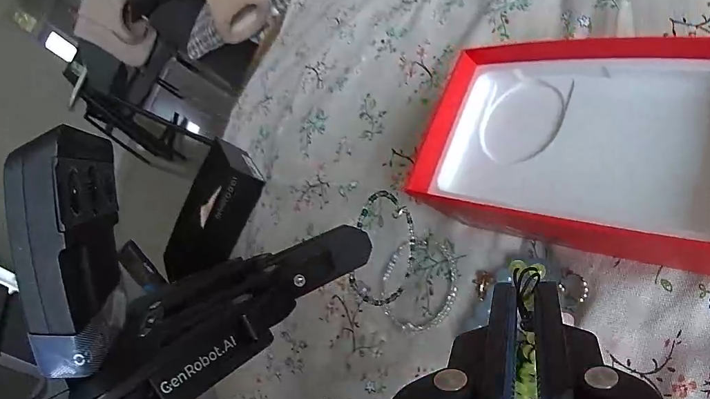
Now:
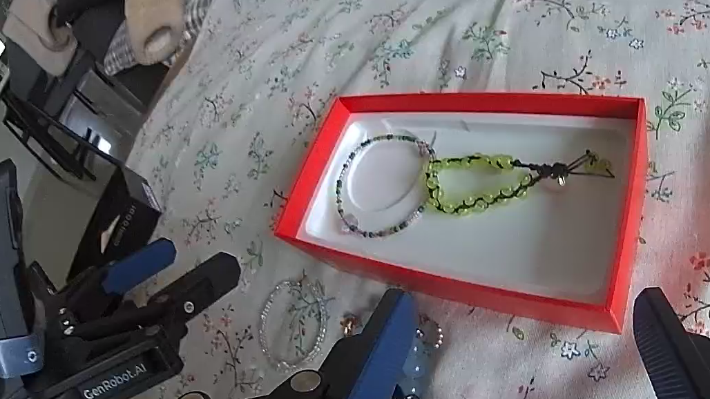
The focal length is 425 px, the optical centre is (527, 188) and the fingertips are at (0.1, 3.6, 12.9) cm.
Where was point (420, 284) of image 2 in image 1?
[565, 235]
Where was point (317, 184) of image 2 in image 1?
[447, 139]
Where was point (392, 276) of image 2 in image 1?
[533, 228]
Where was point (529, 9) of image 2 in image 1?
out of view
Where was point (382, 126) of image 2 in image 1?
[514, 77]
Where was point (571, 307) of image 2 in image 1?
out of view
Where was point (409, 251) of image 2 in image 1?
[552, 201]
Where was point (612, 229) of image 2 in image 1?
out of view
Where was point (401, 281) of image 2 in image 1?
[542, 234]
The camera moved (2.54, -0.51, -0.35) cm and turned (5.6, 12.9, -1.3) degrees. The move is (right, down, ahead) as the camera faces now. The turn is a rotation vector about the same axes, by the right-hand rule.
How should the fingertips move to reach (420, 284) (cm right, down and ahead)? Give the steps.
In image 1: (565, 235)
Lens distortion: too large to triangulate
Estimated depth ≈ 19.3 cm
Right of the camera ≈ -5.0 cm
Down from the camera ≈ 4.5 cm
Offset = (right, down, depth) - fingertips = (-5.0, 4.5, 19.3) - (0.1, 3.6, 12.9) = (-5.1, 0.9, 6.4) cm
Would closing now pinch that exact spot? no
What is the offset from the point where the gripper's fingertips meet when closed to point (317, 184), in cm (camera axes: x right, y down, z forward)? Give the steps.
In image 1: (447, 139)
Lens distortion: too large to triangulate
Estimated depth ≈ 22.7 cm
Right of the camera ≈ -12.3 cm
Down from the camera ≈ -0.2 cm
Offset = (right, down, depth) - fingertips = (-12.3, -0.2, 22.7) - (0.1, 3.6, 12.9) = (-12.4, -3.8, 9.8) cm
Would closing now pinch that exact spot? no
